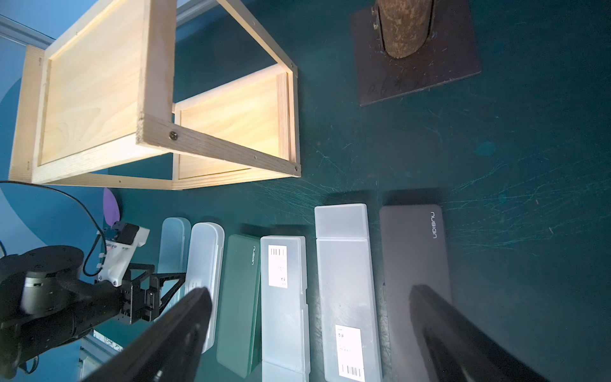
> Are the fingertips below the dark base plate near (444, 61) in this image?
yes
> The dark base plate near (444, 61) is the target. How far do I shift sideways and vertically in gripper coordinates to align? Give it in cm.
17.5 cm right, 9.6 cm up
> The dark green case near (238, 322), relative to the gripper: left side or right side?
left
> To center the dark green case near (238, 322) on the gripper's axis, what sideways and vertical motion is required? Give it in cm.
11.1 cm left, 26.2 cm down
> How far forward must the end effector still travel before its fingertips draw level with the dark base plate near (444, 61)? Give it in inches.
9.7 in
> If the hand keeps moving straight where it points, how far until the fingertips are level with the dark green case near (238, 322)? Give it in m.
0.157 m
